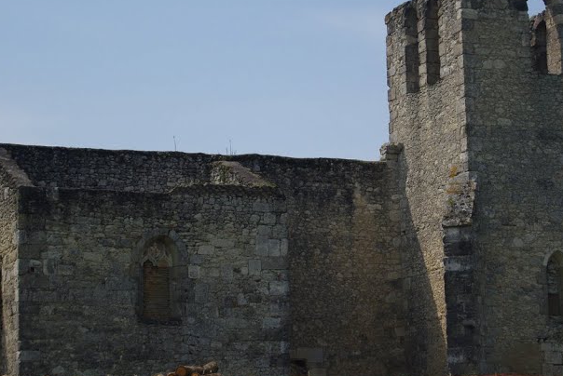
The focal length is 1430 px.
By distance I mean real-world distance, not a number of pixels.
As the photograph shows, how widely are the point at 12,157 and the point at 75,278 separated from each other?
3.68 m

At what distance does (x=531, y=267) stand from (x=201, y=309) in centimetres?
600

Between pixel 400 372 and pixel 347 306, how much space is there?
162cm

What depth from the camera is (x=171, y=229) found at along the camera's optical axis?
2488cm

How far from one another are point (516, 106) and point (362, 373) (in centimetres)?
588

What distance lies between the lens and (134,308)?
24.4 meters

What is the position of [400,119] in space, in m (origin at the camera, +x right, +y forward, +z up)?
(2.34, 28.06, 1.35)

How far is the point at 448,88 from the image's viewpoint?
2633 cm

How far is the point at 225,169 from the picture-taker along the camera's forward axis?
2686 centimetres

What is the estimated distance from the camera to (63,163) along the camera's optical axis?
2684 cm

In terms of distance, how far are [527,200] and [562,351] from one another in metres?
2.81

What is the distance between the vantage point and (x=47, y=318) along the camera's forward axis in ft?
77.6

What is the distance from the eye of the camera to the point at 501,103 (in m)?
26.0

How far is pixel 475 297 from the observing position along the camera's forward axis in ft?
81.7

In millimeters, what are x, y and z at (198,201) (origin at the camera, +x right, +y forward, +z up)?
(-1464, 25151, -238)

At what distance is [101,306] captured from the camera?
24099mm

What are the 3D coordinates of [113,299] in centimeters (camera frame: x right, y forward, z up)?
(-284, 2420, -188)

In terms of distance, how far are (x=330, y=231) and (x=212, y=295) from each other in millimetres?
3505
